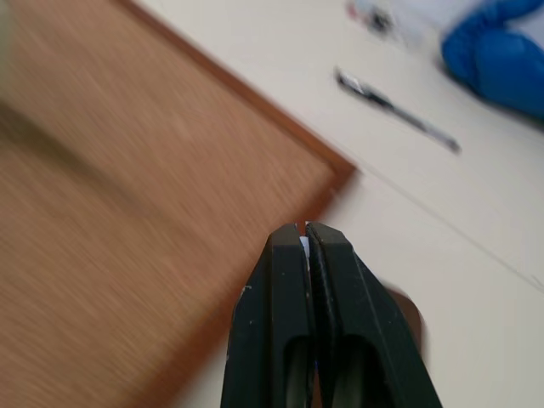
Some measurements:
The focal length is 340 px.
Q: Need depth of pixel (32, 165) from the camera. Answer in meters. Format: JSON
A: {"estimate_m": 0.185}
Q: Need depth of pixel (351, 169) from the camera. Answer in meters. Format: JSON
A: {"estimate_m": 0.258}
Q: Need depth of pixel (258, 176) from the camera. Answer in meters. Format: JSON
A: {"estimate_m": 0.231}
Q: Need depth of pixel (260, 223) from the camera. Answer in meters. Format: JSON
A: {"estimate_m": 0.209}
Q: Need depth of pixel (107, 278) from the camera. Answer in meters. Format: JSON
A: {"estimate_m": 0.164}
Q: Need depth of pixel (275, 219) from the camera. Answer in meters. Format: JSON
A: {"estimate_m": 0.214}
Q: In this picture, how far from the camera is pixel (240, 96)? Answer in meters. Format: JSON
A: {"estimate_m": 0.273}
